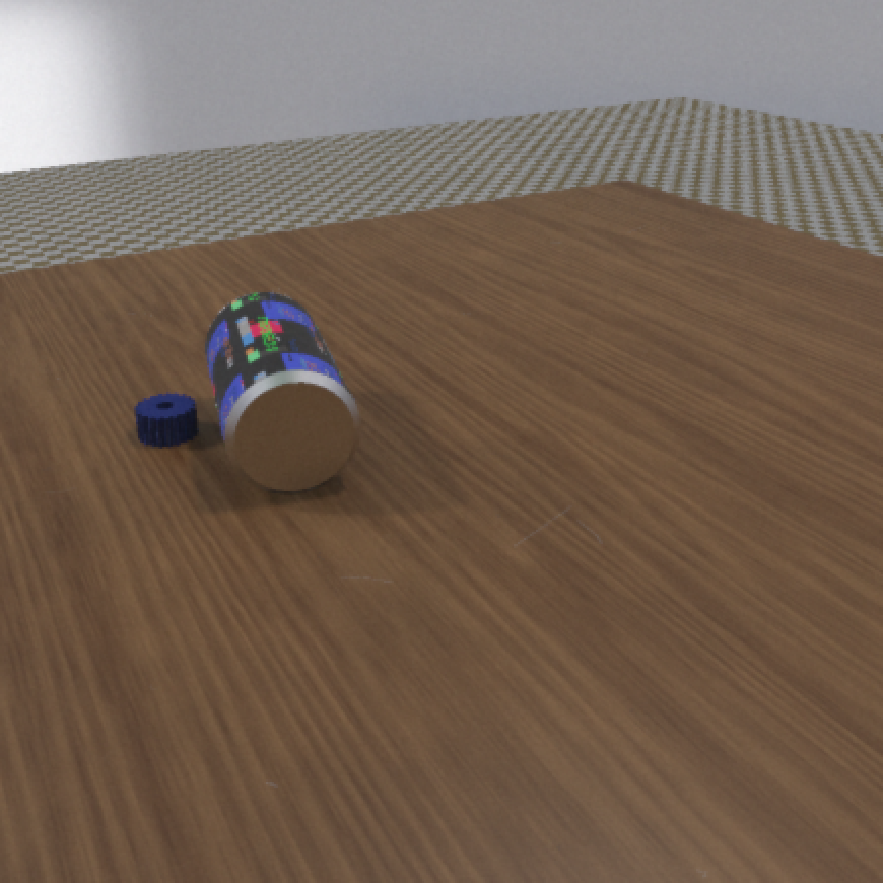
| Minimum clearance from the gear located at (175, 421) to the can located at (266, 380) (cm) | 1.2 |
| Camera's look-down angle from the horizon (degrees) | 28 |
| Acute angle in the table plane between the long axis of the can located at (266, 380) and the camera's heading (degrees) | 17 |
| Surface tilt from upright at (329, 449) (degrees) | 0 |
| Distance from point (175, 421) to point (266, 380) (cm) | 9.3 |
